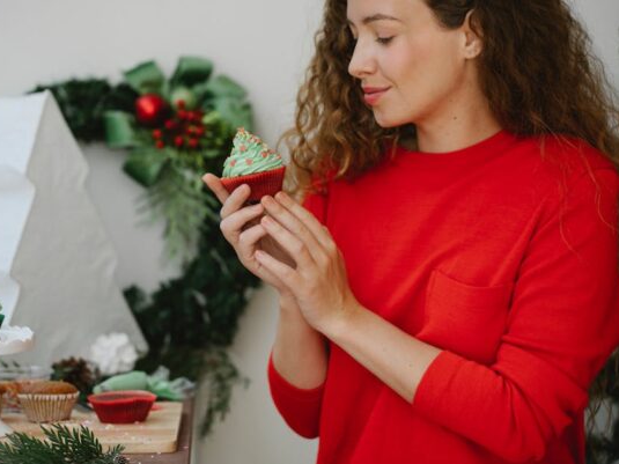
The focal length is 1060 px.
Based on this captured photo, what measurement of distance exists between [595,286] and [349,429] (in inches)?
16.6

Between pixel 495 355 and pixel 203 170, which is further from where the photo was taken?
pixel 203 170

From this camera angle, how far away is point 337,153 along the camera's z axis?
5.63 feet

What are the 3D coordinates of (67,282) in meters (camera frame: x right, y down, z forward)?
(-0.54, 0.11, 2.38)

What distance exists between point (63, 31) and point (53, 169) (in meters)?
0.53

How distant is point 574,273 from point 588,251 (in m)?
0.04

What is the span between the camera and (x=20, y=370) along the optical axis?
211 centimetres

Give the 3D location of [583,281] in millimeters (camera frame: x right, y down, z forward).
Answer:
(364, 66, 1425)

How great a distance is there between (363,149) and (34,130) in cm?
97

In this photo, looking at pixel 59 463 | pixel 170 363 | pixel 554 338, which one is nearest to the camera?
pixel 59 463

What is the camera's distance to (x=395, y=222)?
1596mm

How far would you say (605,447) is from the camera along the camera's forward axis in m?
2.61

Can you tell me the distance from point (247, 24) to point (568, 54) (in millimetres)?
1363

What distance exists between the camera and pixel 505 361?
1.43 metres

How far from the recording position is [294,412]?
5.51 ft

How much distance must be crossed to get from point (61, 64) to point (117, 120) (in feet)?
0.79

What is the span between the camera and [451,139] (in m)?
1.61

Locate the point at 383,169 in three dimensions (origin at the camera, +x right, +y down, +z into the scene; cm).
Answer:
(12, -10, 167)

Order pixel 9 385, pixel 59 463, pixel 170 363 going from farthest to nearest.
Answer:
1. pixel 170 363
2. pixel 9 385
3. pixel 59 463

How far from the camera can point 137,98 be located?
269 cm

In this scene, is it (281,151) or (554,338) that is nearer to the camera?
(554,338)

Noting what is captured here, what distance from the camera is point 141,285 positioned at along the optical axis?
9.26 feet

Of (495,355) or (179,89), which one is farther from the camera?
(179,89)
